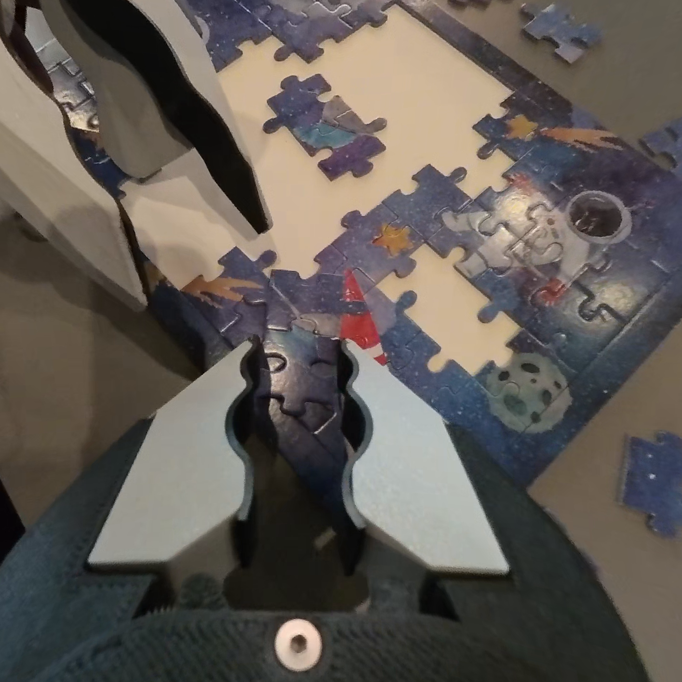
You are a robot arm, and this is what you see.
Of the point at 508,98 and the red rocket at 359,320, is the latter farther from the camera? Answer yes or no. No
Depth estimate for the grey table at 38,365, please. Measure in centimetres. Roughly is fine. It's about 14 cm away.
Between the grey table at 38,365 and the red rocket at 359,320, what's the distance, in centimetres? Roughly is fine. Roughly 13 cm in a straight line.
